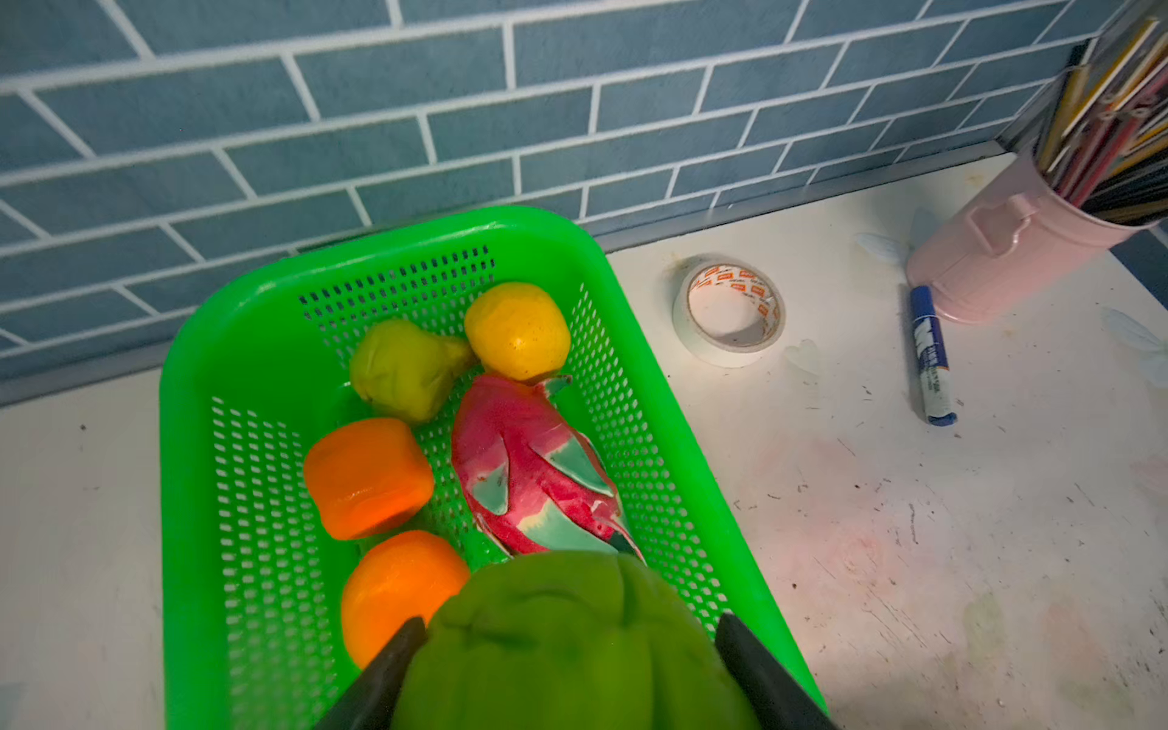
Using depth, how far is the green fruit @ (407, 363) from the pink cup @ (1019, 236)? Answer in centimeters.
It's about 46.5 cm.
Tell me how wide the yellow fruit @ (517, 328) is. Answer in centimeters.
About 6.4 cm, judging by the image.
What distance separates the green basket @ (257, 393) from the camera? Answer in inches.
About 10.4 in from the camera.
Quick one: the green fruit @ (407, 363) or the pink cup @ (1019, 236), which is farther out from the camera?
I'd go with the pink cup.
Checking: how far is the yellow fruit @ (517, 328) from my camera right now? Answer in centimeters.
I'd say 27.4 cm.
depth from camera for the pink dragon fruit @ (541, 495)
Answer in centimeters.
22.8 cm.
